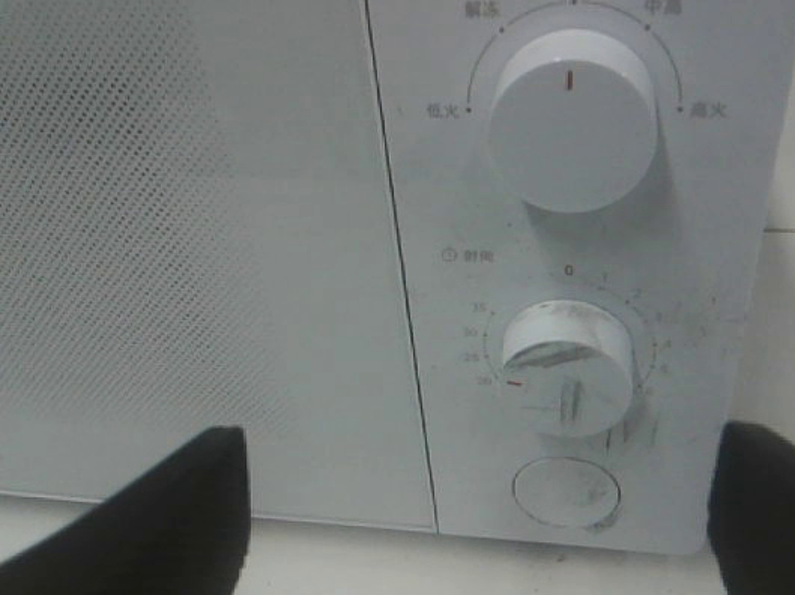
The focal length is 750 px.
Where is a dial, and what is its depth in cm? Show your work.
Position in the image: (574, 132)
Opposite edges: (573, 29), (573, 212)
Span in the image = 212 - 29 = 183 px
Physical span ≈ 3.9 cm
Distance from the camera = focal length * physical span / span in the image = 750 * 3.9 / 183 = 16.0 cm
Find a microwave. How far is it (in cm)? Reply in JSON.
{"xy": [411, 215], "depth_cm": 19.7}
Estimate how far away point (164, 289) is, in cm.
22.7
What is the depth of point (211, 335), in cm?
23.5
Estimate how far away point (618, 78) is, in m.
0.152
